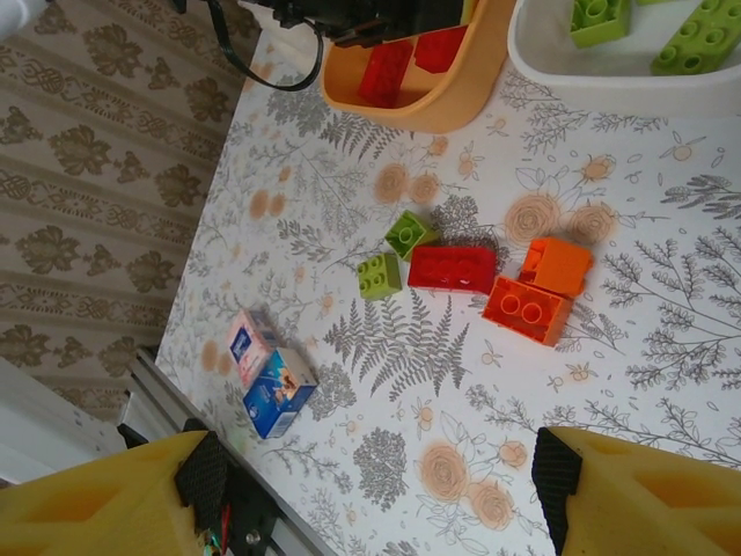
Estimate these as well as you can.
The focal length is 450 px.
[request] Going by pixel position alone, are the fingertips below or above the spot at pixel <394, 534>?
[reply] Above
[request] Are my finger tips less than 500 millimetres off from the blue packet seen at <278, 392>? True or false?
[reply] True
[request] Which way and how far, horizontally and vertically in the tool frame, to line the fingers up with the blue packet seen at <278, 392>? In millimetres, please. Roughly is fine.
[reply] 90 left, 208 down
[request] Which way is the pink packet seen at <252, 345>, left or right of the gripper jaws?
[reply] left
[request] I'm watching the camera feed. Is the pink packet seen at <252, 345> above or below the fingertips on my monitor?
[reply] Above
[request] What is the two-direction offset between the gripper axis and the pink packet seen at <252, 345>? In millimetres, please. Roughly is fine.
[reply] 125 left, 192 down
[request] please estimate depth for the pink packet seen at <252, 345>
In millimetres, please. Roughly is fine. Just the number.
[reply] 471
